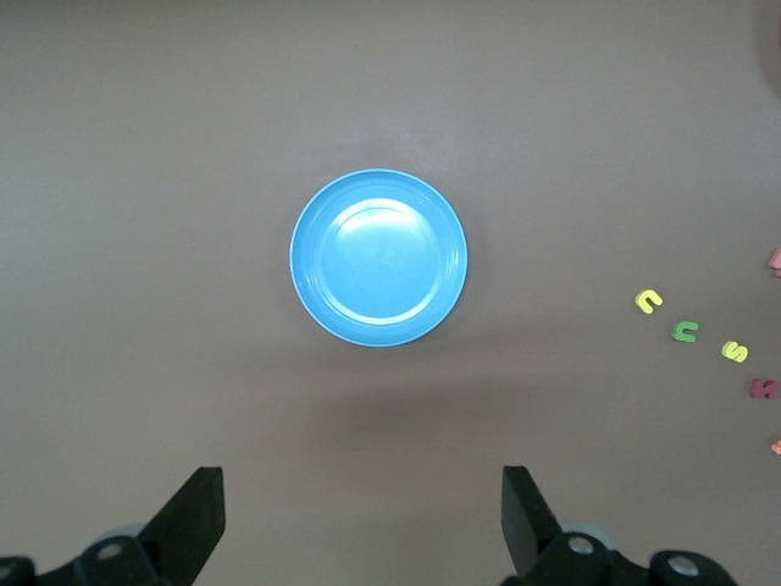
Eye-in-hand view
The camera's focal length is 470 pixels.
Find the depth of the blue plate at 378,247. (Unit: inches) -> 21.3
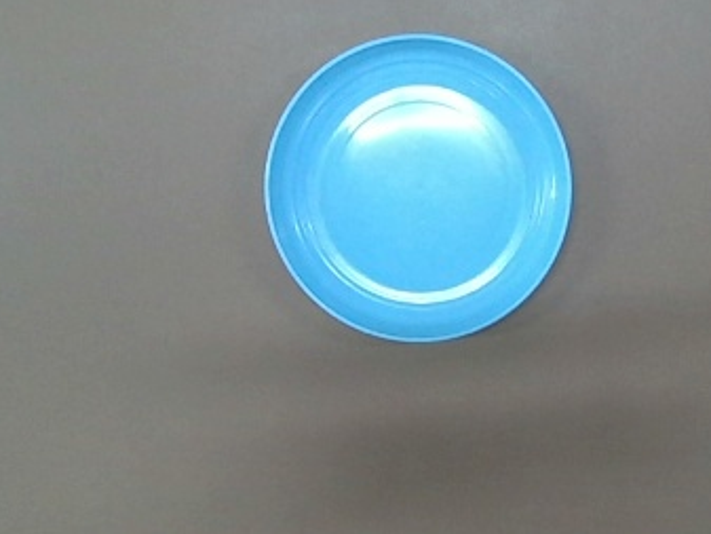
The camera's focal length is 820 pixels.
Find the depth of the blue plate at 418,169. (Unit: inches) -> 21.3
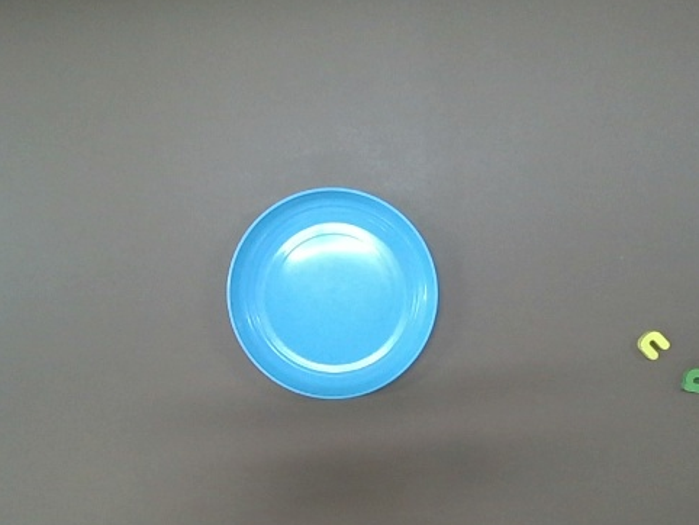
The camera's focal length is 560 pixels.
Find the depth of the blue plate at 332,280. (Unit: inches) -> 21.3
